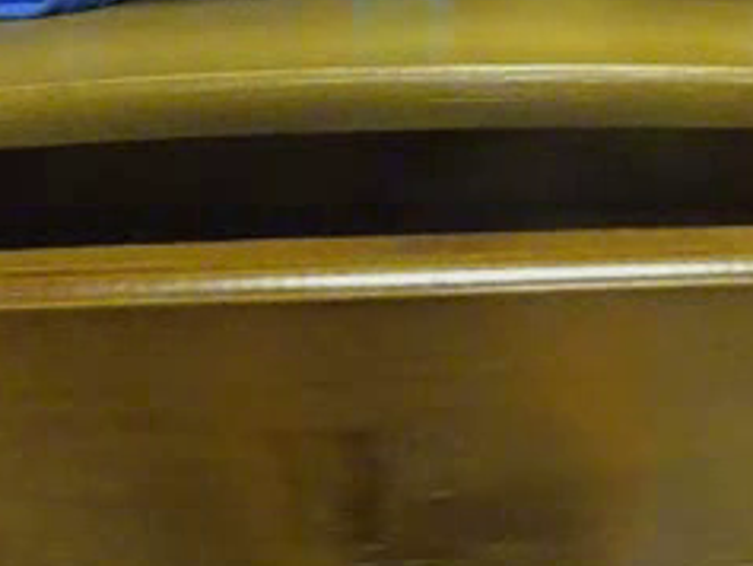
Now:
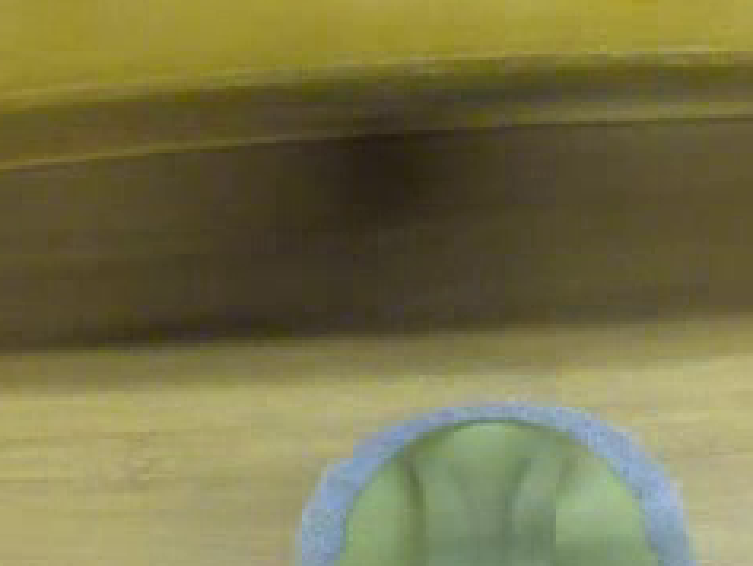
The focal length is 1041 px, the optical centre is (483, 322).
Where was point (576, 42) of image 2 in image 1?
[634, 68]
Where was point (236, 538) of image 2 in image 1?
out of view
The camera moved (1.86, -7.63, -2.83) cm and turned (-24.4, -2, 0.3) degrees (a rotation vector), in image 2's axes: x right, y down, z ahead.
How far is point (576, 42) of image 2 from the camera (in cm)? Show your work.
In image 1: (634, 68)
Lens distortion: too large to triangulate
Depth ≈ 18.6 cm
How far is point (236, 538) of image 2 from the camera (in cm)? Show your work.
In image 1: out of view, so can't triangulate
Depth ≈ 26.2 cm
